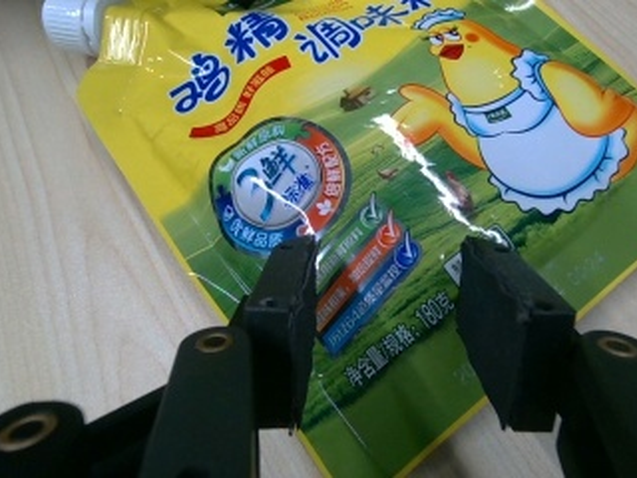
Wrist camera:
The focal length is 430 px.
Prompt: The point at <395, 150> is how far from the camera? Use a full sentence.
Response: The z-distance from the camera to the point at <395, 150> is 4.7 in.

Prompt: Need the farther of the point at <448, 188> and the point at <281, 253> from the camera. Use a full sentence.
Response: Between the point at <448, 188> and the point at <281, 253>, the one lying at greater depth is the point at <448, 188>.

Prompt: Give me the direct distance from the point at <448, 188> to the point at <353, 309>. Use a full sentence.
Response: The 3D distance between the point at <448, 188> and the point at <353, 309> comes to 1.6 in.

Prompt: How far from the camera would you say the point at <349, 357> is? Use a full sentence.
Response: The point at <349, 357> appears at a camera distance of 4.1 in.

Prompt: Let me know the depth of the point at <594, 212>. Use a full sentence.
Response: The distance between the lens and the point at <594, 212> is 4.4 in.

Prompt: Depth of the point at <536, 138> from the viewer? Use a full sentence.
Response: The z-distance from the camera to the point at <536, 138> is 4.7 in.

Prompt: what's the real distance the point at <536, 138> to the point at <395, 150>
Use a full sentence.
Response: The direct distance between the point at <536, 138> and the point at <395, 150> works out to 1.6 in.

